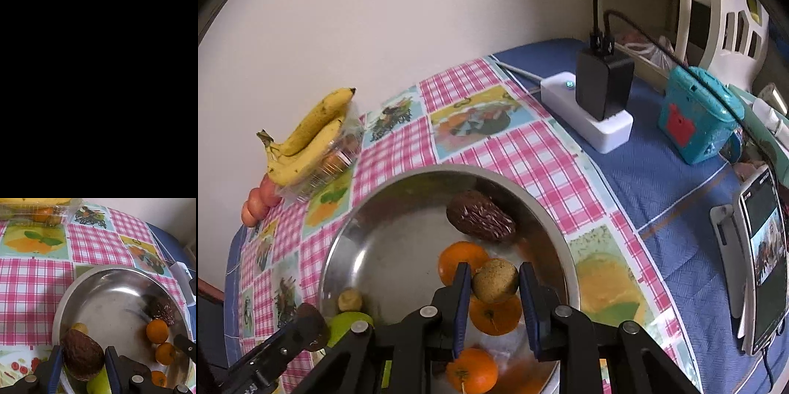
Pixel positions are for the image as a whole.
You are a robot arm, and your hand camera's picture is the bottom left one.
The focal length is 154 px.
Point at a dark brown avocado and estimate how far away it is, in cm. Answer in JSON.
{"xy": [82, 354], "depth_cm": 10.9}
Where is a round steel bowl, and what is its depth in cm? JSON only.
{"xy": [104, 283], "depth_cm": 22.4}
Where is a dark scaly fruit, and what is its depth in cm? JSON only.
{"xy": [160, 307], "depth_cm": 22.6}
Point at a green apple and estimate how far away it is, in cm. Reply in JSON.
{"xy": [100, 386], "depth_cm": 14.8}
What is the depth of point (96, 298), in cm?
22.3
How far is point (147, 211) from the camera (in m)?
0.390
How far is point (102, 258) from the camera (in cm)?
25.9
